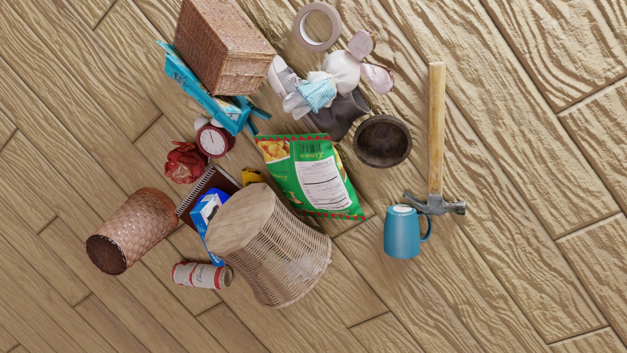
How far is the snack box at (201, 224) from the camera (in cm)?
106.3
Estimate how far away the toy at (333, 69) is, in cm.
84.2
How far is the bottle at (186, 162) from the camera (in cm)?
108.6
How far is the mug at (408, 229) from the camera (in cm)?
101.6
